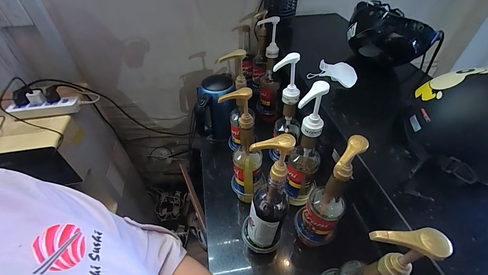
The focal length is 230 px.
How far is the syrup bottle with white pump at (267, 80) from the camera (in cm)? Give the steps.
Endpoints: (268, 18), (268, 122)
Actual size ≈ 37.8 cm
Size in pixels = 122 − 18 = 104 px
Depth = focal length × actual size ÷ size in pixels = 230 × 37.8 ÷ 104 = 83.6 cm
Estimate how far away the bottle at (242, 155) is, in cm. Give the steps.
Endpoints: (233, 91), (250, 202)
Actual size ≈ 28.7 cm
Size in pixels = √((250 − 233)² + (202 − 91)²) = 112 px
Depth = focal length × actual size ÷ size in pixels = 230 × 28.7 ÷ 112 = 58.9 cm
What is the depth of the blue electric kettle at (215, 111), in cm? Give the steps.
Endpoints: (215, 74), (215, 141)
Actual size ≈ 24.4 cm
Size in pixels = 141 − 74 = 67 px
Depth = focal length × actual size ÷ size in pixels = 230 × 24.4 ÷ 67 = 83.8 cm
